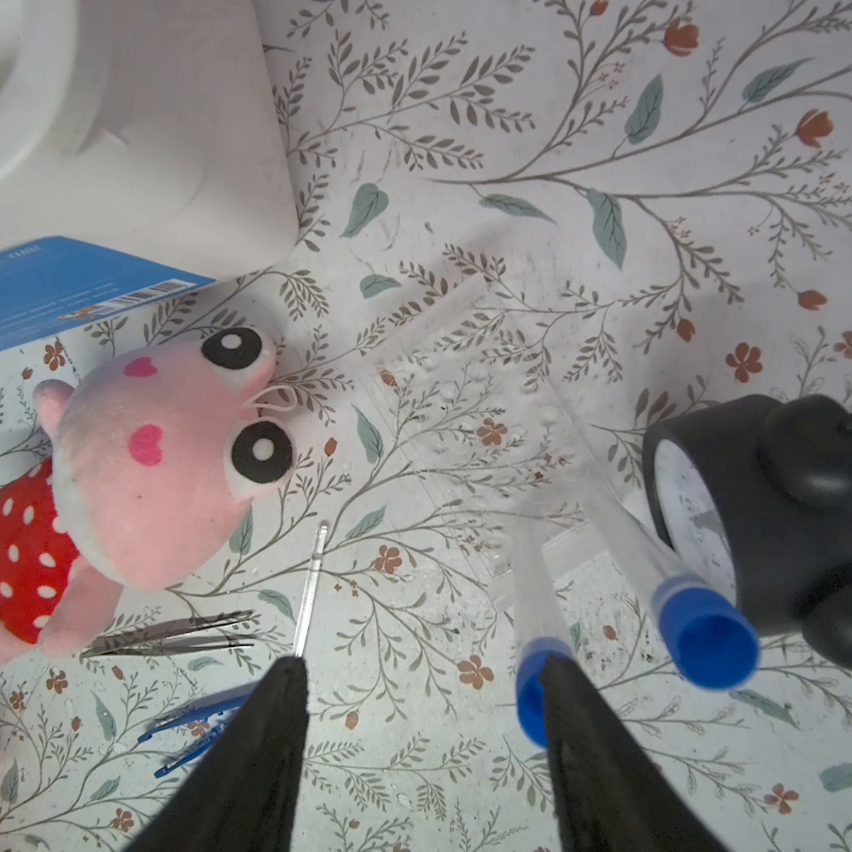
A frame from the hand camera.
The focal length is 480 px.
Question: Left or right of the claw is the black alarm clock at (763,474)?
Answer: Right

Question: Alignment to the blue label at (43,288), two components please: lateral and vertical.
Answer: 16.4 cm to the left; 4.0 cm up

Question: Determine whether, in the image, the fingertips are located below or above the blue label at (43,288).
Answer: Below

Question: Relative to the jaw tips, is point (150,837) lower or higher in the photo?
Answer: Lower

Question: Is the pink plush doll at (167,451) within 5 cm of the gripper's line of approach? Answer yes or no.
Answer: No

